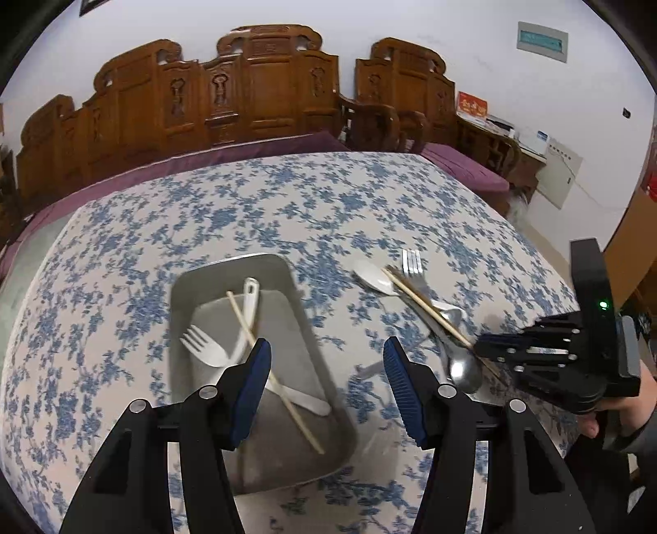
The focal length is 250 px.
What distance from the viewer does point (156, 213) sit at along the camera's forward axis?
15.64 inches

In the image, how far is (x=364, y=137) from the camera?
0.891 metres

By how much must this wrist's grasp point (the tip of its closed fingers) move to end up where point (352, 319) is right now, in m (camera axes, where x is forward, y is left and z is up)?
(0.140, -0.027, -0.009)

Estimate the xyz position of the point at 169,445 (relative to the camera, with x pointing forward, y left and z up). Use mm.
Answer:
(153, 139, -146)

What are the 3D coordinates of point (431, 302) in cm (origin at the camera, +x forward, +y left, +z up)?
(28.4, -12.4, -2.8)

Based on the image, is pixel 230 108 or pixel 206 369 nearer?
pixel 206 369

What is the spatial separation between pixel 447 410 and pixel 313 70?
1405mm

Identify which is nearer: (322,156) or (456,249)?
(456,249)

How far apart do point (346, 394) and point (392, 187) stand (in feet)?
1.450

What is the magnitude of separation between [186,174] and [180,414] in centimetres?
62.9

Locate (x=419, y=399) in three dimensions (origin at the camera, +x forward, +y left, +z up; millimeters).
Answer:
(71, -29, -38)

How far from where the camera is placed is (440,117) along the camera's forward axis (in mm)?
1237

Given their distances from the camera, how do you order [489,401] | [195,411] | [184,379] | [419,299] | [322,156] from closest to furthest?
[195,411], [184,379], [489,401], [419,299], [322,156]

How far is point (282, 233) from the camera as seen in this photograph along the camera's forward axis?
36.5 centimetres

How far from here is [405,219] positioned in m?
0.418

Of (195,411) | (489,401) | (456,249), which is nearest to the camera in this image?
(195,411)

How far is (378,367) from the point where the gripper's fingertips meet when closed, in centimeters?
12.4

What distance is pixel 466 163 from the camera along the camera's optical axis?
103.5cm

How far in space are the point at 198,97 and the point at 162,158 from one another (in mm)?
349

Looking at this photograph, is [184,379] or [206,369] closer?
[184,379]

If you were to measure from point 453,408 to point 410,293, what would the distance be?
0.232m

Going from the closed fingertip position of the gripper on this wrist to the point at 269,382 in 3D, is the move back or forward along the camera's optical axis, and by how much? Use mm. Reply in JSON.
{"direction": "forward", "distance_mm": 80}

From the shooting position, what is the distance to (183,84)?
2.574 feet

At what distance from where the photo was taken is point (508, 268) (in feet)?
1.163

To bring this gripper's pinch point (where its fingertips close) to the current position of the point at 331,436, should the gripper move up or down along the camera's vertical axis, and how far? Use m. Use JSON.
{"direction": "down", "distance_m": 0.098}

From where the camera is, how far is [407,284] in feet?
0.981

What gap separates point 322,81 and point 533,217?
5.425 ft
